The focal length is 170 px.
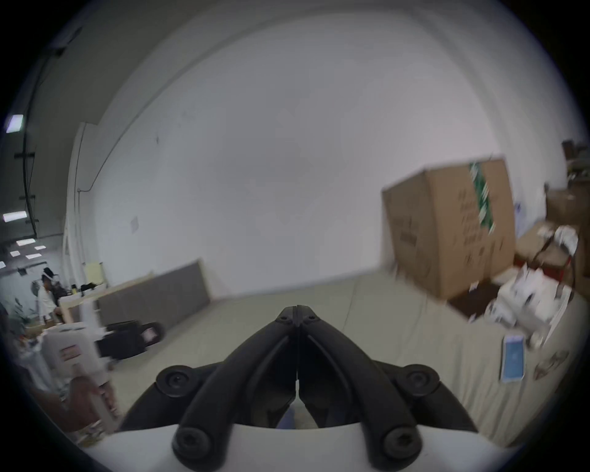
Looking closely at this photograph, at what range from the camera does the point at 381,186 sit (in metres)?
1.043

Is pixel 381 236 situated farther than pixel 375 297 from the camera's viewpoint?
Yes

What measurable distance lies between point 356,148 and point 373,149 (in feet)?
0.383

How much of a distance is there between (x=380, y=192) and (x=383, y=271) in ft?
1.707

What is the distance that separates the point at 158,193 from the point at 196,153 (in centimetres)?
66.0

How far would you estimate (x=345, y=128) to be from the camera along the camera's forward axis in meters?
1.031

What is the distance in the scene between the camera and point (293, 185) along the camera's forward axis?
1.166 m

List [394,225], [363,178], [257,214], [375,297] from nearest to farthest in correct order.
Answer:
[375,297] → [394,225] → [363,178] → [257,214]

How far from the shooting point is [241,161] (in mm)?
1222

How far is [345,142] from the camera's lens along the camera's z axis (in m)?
1.050

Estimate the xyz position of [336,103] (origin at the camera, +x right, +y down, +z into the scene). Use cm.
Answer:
(30.0, -97.2, 101.0)

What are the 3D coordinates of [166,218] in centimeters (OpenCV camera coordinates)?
(-131.2, -18.3, 145.9)

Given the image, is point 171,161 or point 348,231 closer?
point 348,231

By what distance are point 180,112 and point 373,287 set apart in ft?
7.704

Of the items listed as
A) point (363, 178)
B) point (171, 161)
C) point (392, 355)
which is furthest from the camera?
point (171, 161)

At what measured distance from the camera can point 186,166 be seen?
133.9cm

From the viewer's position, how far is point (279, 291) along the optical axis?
1209mm

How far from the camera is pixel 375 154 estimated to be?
1018mm

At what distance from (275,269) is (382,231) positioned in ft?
2.630

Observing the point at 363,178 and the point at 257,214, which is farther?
the point at 257,214

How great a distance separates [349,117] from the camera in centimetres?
101.1

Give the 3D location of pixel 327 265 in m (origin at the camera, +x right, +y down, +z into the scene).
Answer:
(0.223, 0.203, 1.183)

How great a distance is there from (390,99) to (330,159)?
0.717m
